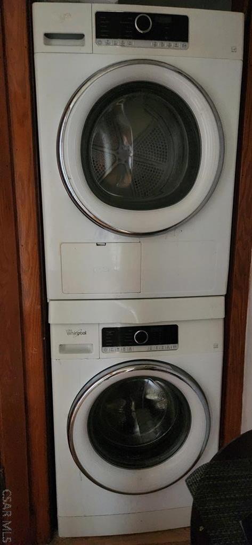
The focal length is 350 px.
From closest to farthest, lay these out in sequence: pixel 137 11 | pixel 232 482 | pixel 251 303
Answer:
pixel 232 482, pixel 137 11, pixel 251 303

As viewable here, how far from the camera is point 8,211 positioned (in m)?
1.05

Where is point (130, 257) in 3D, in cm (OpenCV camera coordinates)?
(1, -5, 109)

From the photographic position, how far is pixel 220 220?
3.65ft

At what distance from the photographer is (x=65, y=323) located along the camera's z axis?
111 cm

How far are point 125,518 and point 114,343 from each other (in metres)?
0.65

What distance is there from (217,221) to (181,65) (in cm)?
46

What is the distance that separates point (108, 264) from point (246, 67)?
28.5 inches

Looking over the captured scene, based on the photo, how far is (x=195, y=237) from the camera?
1107mm

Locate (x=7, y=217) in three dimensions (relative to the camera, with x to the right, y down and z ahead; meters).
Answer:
(-0.35, -0.16, 1.05)

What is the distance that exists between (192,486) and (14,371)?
0.70m

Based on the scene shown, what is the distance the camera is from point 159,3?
4.13ft

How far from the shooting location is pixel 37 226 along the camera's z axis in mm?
1073

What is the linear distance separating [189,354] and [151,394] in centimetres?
22

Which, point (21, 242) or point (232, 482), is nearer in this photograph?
point (232, 482)

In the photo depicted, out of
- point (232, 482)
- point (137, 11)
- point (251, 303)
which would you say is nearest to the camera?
point (232, 482)

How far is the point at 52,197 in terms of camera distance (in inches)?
41.0

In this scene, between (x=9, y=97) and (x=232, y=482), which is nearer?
(x=232, y=482)

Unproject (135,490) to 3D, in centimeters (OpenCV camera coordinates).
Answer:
(3, 73, 119)

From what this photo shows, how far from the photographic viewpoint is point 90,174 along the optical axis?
1055mm

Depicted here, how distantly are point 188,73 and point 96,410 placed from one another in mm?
1092

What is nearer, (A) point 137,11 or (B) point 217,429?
(A) point 137,11

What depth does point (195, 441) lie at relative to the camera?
46.9 inches
